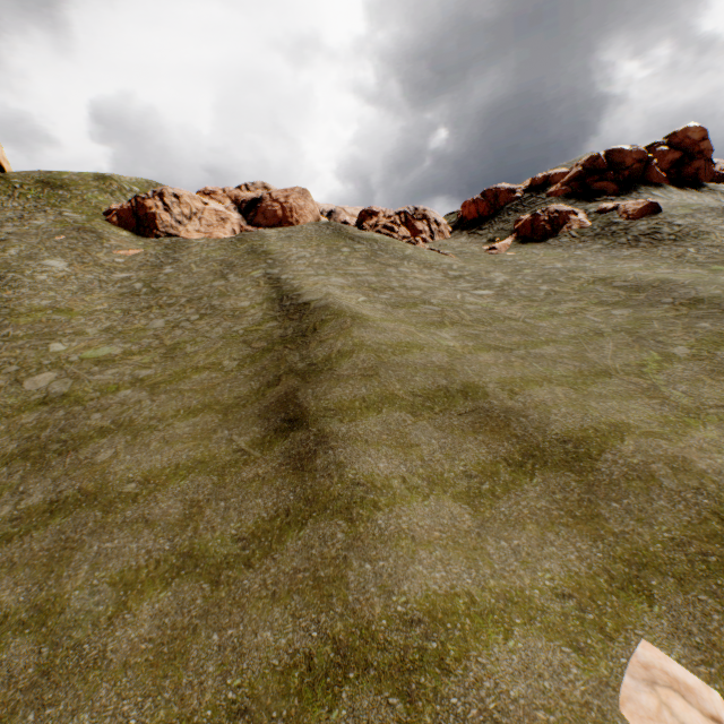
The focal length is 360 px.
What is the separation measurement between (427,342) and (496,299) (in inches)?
402

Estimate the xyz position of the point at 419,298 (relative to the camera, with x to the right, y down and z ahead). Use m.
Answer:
(3.54, -3.96, 22.41)

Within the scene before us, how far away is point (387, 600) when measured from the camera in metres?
6.57

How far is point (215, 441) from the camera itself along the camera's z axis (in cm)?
1177

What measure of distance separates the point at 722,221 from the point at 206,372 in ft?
131

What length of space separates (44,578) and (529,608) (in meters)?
10.4

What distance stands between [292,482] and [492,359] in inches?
379

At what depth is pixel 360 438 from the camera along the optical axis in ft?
34.4

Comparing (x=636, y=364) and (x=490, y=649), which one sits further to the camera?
(x=636, y=364)

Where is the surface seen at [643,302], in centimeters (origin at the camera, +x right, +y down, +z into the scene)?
(1551, -328, 1997)

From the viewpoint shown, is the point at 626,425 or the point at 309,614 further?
the point at 626,425

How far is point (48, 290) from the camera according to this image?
2448cm

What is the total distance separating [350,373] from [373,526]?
252 inches

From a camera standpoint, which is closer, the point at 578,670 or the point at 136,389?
the point at 578,670

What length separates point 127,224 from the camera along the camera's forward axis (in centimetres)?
4184

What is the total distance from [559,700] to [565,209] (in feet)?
137

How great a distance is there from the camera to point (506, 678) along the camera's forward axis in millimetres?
5523

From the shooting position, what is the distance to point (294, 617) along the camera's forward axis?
6641mm

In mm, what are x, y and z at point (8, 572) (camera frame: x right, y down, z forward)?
(-8278, 4940, 8477)

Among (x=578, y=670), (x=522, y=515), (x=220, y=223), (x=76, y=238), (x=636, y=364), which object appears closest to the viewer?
(x=578, y=670)

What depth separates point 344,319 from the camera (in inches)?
659

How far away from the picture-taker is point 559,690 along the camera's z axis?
551 centimetres

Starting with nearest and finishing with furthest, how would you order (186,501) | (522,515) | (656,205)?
(522,515) → (186,501) → (656,205)
